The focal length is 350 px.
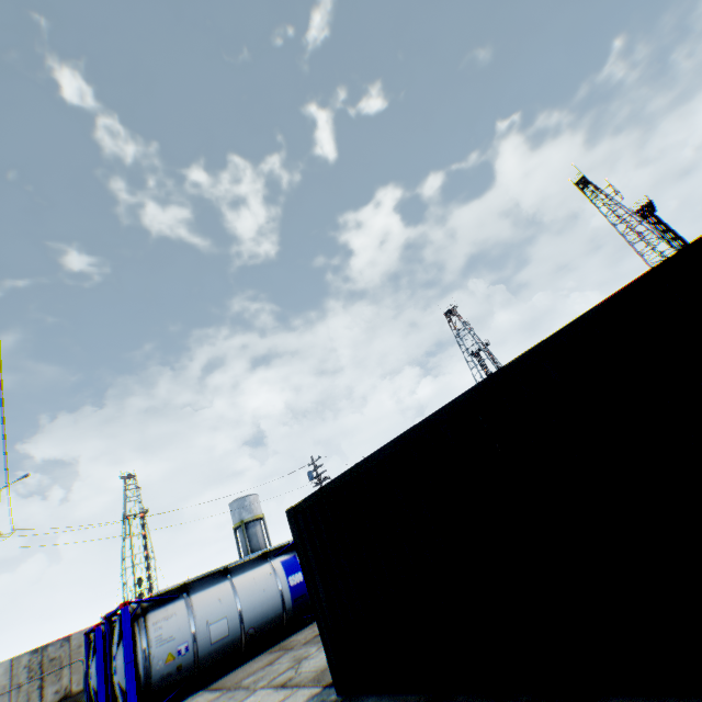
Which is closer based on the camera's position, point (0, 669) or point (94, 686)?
point (94, 686)

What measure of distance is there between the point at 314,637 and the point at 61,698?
19.8 metres

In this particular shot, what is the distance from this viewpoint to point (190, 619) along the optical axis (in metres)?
11.2

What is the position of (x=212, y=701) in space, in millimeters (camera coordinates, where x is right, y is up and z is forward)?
(-3465, -8752, 8766)

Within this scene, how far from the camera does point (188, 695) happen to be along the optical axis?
1052 centimetres

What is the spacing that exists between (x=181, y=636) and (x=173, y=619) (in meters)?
0.55

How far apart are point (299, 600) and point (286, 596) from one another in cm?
62

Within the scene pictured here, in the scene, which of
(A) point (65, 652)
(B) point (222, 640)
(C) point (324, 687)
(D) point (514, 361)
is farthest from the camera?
(A) point (65, 652)

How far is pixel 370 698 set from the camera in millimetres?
5191

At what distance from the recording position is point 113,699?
1070cm

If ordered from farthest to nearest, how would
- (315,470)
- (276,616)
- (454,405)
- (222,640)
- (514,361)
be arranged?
(315,470) > (276,616) > (222,640) > (454,405) > (514,361)

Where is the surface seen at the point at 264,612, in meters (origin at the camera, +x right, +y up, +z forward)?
(-3.06, -9.29, 12.46)

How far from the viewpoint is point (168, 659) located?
10.3 meters

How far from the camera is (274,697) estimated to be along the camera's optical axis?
23.2ft

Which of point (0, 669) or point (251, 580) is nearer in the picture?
point (251, 580)

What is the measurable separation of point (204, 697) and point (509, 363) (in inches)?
481

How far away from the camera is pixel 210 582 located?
12.3 meters

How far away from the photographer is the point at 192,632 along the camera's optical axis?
11.0 meters

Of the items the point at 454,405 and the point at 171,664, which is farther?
the point at 171,664

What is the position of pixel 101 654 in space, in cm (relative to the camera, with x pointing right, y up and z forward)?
(-929, -1129, 1306)

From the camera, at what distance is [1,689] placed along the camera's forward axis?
18.2 metres

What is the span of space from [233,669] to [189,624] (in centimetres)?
214

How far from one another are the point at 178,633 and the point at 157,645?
587 millimetres
